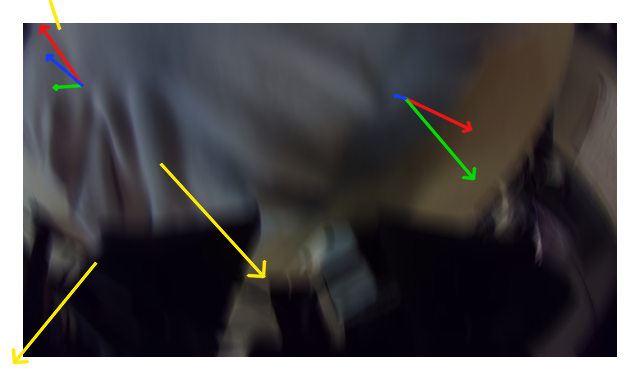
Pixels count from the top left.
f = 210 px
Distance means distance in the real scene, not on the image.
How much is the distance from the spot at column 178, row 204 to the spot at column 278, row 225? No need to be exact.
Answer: roughly 6 cm
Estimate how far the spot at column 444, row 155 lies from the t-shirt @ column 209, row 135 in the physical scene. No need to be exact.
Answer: roughly 16 cm
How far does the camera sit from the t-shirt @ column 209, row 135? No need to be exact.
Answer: roughly 8 cm
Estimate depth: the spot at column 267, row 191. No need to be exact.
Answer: roughly 11 cm
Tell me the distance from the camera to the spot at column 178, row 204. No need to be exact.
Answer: roughly 10 cm
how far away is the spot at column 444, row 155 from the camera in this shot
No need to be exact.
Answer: roughly 14 cm
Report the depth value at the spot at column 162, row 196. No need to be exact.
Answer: roughly 9 cm
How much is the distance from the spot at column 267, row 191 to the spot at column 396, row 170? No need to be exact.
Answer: roughly 8 cm
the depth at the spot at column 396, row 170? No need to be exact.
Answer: roughly 14 cm
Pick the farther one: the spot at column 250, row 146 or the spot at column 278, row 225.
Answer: the spot at column 278, row 225
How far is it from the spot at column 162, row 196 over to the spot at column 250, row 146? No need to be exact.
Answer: roughly 6 cm
